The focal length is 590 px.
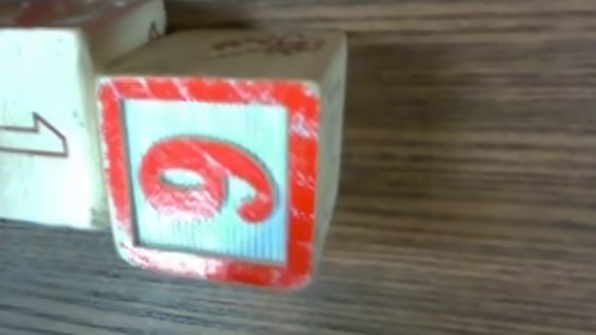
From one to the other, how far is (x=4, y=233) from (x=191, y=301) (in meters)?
0.047

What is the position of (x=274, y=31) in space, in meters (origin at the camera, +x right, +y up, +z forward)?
(-0.004, 0.022, 0.096)

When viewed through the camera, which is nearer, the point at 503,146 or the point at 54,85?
the point at 54,85

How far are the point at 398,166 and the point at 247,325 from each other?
0.047 metres

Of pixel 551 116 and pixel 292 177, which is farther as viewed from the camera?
pixel 551 116

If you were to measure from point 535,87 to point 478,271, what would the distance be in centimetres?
3.4

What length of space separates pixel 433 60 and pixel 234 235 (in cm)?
4.2

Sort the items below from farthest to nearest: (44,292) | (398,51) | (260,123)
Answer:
(44,292) → (398,51) → (260,123)

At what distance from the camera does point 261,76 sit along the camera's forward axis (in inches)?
2.76

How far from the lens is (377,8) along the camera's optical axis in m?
0.093

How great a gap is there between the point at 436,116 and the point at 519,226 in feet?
0.077

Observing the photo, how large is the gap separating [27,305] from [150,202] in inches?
2.99

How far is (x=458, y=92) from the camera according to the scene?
9.6 cm

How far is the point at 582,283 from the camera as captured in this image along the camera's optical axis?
106mm

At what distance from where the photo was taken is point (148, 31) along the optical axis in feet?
0.297

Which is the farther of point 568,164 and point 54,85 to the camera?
point 568,164

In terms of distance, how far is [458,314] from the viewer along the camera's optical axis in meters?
0.113

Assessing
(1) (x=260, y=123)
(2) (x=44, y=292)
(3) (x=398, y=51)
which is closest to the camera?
(1) (x=260, y=123)

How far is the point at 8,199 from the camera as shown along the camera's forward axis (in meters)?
0.083

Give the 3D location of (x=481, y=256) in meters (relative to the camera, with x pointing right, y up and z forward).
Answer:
(0.031, -0.015, 0.107)

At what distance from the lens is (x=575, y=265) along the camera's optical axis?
10.5cm

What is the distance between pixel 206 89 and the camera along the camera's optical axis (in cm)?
7.1

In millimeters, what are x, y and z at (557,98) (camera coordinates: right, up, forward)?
(38, 10, 94)
